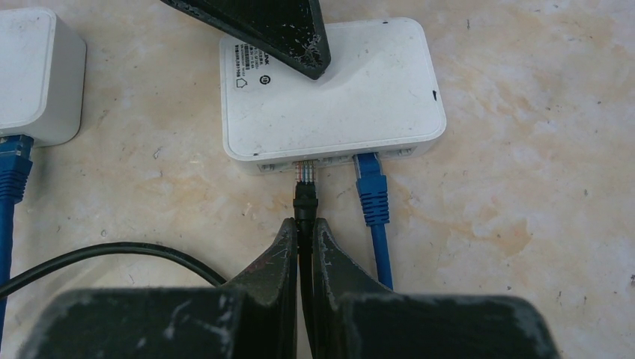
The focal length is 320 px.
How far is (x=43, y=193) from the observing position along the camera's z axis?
163mm

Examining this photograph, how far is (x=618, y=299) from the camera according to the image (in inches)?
5.81

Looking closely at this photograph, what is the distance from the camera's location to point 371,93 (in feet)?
0.501

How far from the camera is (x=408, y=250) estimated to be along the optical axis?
0.506 ft

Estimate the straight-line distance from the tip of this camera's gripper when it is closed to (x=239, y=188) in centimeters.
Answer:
4.2

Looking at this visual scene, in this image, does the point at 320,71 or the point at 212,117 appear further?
the point at 212,117

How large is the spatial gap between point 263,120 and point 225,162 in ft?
0.112

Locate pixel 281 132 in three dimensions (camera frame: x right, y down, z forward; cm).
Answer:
(-1.6, -2.2, 14.8)

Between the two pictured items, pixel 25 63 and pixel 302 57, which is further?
pixel 25 63

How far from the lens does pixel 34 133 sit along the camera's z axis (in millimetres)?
157

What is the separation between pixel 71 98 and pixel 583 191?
267 mm

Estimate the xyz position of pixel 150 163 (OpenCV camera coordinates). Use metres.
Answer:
(-0.087, -0.010, 0.167)

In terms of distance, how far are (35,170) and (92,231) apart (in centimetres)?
4.8

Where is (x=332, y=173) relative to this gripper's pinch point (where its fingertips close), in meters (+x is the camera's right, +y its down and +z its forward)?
(0.012, -0.025, 0.016)

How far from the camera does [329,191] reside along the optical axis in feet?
0.533

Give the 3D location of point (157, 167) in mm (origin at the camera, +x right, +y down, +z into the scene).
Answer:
(-83, -8, 167)

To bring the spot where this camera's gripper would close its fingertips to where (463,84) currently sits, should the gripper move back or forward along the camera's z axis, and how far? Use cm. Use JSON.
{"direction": "forward", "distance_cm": 3.0}

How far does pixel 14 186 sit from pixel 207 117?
92 mm

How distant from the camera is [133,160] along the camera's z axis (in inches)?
6.61

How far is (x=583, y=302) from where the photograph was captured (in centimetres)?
14.7

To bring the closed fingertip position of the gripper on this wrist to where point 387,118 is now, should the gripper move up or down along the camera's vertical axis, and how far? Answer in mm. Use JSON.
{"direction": "up", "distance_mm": 50}

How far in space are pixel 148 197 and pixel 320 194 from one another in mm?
87

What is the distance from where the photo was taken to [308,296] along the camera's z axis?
132mm

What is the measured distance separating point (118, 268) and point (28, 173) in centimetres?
6.3
